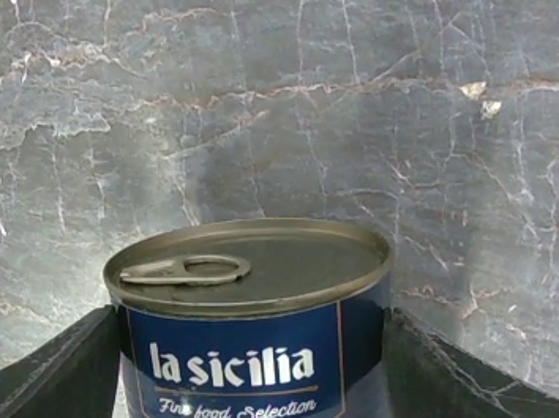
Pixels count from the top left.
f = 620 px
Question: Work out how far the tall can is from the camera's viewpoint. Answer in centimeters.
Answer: The tall can sits about 12.8 cm away.

